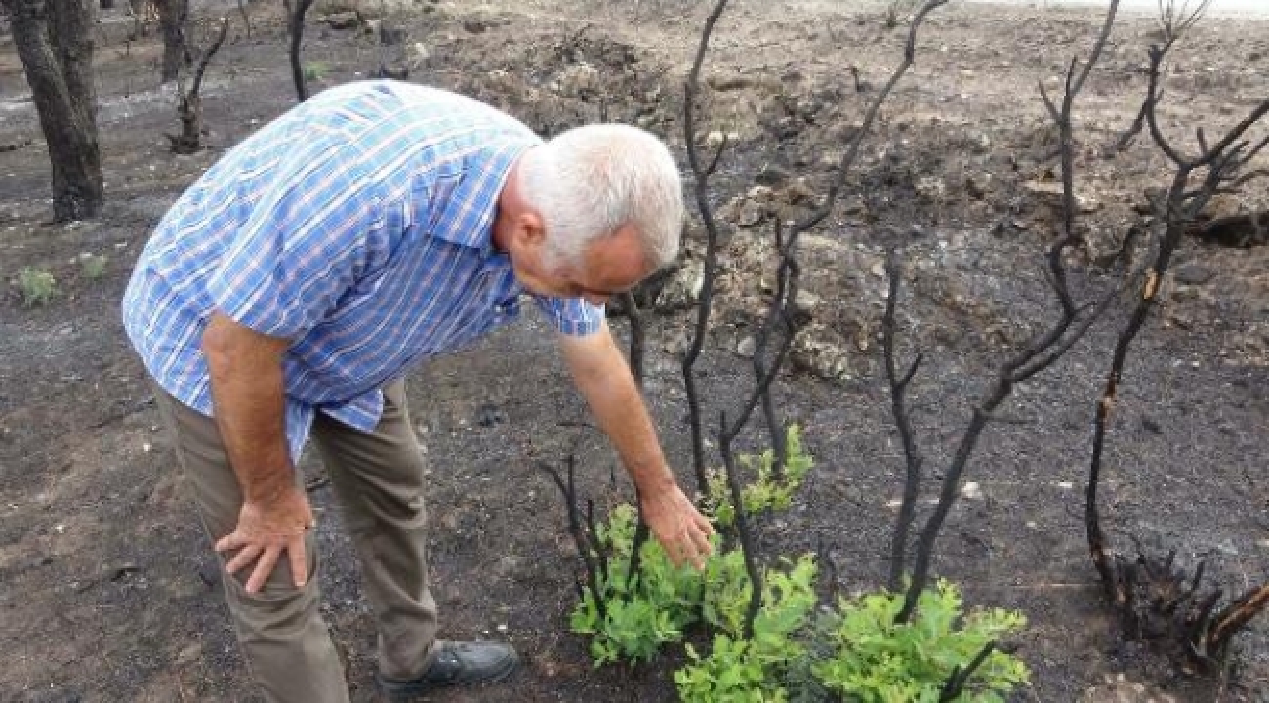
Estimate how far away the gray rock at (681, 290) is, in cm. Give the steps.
Opposite edges: (698, 261), (670, 313)
Actual size: about 24.7 cm
Size in the image = sqrt((698 - 670)^2 + (313 - 261)^2) = 59 px
Focal length: about 970 px
Distance from the camera = focal length * actual size / size in the image = 970 * 24.7 / 59 = 406.1 cm
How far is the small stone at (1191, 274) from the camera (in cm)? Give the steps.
Opposite edges: (1173, 274), (1215, 274)
Actual size: about 17.2 cm
Size in the image = 1215 - 1173 = 42 px
Distance from the camera = focal length * actual size / size in the image = 970 * 17.2 / 42 = 397.2 cm
